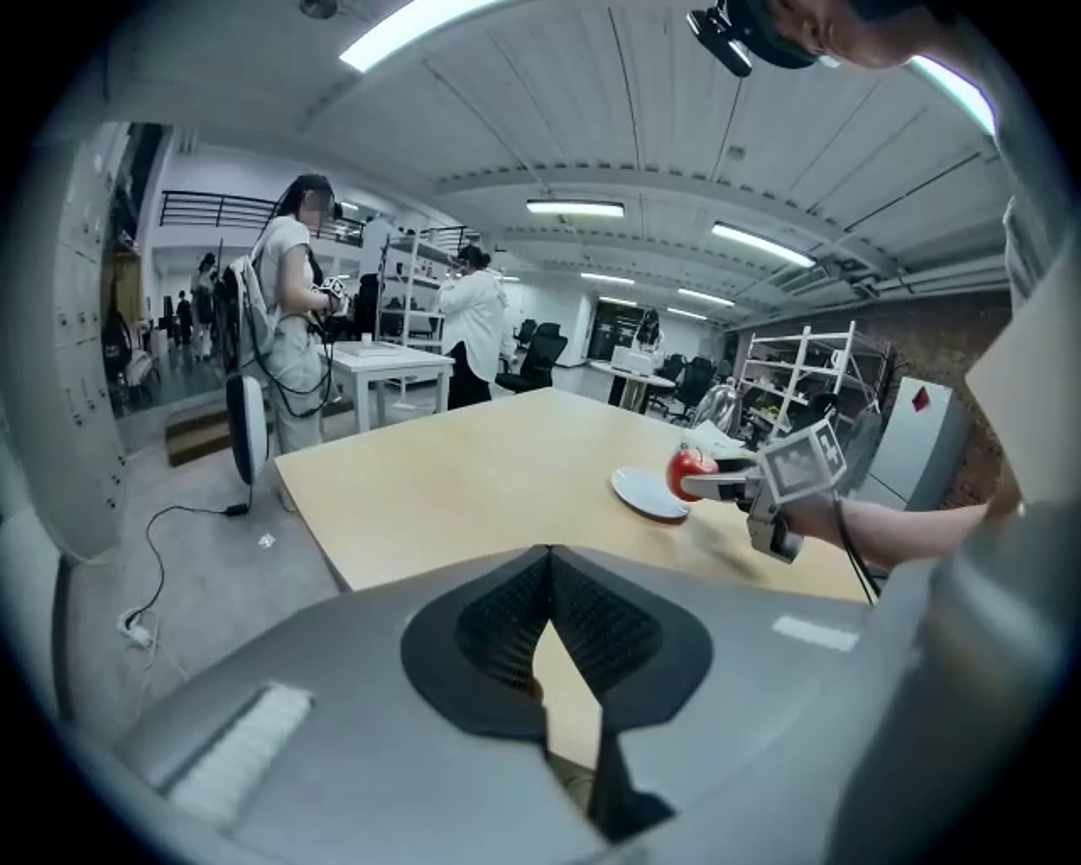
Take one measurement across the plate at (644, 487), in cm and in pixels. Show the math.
Actual size ≈ 14.6 cm
Opposite edges: (614, 474), (688, 512)
Apparent size = √((688 - 614)² + (512 - 474)²) = 83 px
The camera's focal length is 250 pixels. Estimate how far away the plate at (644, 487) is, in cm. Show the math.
Distance = focal length · actual size / apparent size = 250 · 14.6 / 83 = 44.0 cm
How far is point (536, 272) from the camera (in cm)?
515.3
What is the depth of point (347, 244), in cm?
519.9
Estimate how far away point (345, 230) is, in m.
4.95
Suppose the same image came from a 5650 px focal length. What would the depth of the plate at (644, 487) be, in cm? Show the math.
Distance = focal length · actual size / apparent size = 5650 · 14.6 / 83 = 993.9 cm
